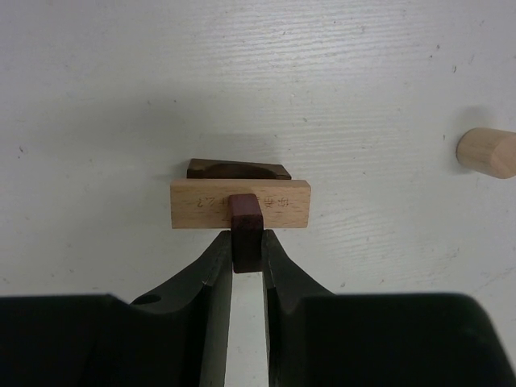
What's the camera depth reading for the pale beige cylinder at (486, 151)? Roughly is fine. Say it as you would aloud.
Eight inches.
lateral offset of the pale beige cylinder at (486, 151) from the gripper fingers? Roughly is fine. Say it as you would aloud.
Six inches to the right.
